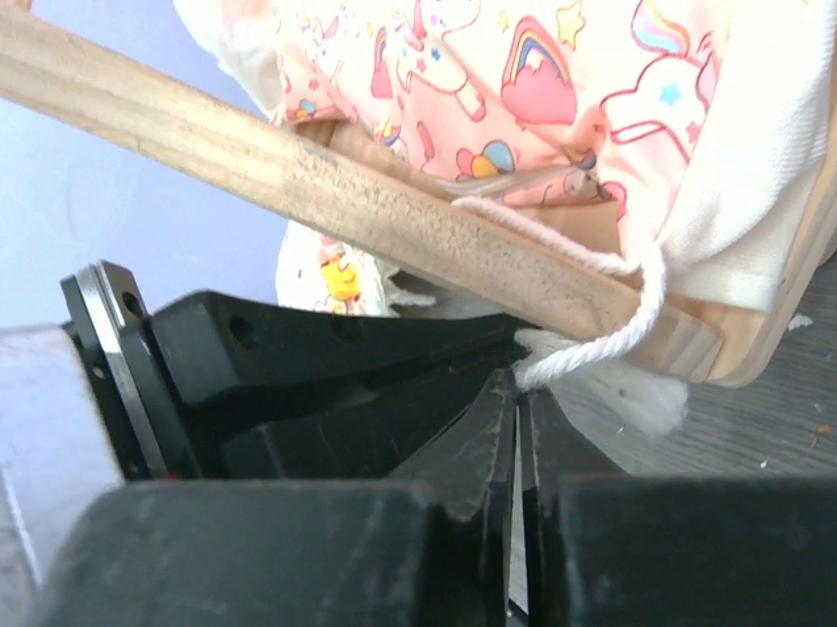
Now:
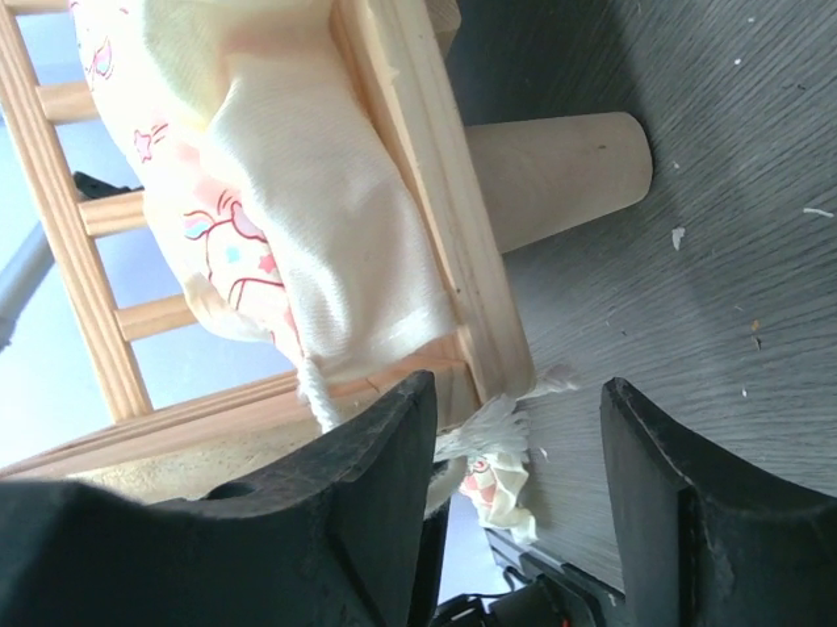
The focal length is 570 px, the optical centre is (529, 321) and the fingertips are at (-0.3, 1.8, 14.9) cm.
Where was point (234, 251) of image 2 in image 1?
[674, 94]
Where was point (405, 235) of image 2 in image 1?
[791, 210]
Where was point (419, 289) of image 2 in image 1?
[770, 260]
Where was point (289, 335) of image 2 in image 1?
[659, 213]
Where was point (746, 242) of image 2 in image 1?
out of view
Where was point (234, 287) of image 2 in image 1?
[644, 124]
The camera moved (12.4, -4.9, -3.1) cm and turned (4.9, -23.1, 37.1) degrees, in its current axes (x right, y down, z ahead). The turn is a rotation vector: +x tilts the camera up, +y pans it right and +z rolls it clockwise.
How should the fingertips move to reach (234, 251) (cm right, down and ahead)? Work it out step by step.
Same point in image 1: (674, 94)
Lens distortion: small
Corrected for the turn = (674, 94) rotated by (-4.9, 23.1, -37.1) degrees = (746, -2)
Parallax in x = 746 - 234 = 512 px
Pixels from centre = 746 - 529 = 217 px
Depth = (focal length * move right - pixels from centre * move ahead) / parallax = (570 * 12.4 - 217 * (-3.1)) / 512 = (7068 - (-672.7)) / 512 = 7740.7 / 512 = 15.1 cm
Right of the camera = (x - centre x) * depth / focal length = (234 - 529) * 15.1 / 570 = -7.8 cm
Down from the camera = (y - centre y) * depth / focal length = (251 - 321) * 15.1 / 570 = -1.9 cm
From the fingertips = (right, down, depth) - fingertips = (-7.8, -1.9, 15.1) - (-0.3, 1.8, 14.9) = (-7.5, -3.7, 0.2) cm
Between the fingers? no
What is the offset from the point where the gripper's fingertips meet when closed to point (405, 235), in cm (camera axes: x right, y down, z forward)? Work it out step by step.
Same point in image 1: (791, 210)
Lens distortion: small
Corrected for the turn = (791, 210) rotated by (-4.9, 23.1, -37.1) degrees = (964, -19)
Parallax in x = 964 - 405 = 559 px
Pixels from centre = 964 - 529 = 435 px
Depth = (focal length * move right - pixels from centre * move ahead) / parallax = (570 * 12.4 - 435 * (-3.1)) / 559 = (7068 - (-1348.5)) / 559 = 8416.5 / 559 = 15.1 cm
Right of the camera = (x - centre x) * depth / focal length = (405 - 529) * 15.1 / 570 = -3.3 cm
Down from the camera = (y - centre y) * depth / focal length = (235 - 321) * 15.1 / 570 = -2.3 cm
From the fingertips = (right, down, depth) - fingertips = (-3.3, -2.3, 15.1) - (-0.3, 1.8, 14.9) = (-3.0, -4.1, 0.2) cm
Between the fingers? no
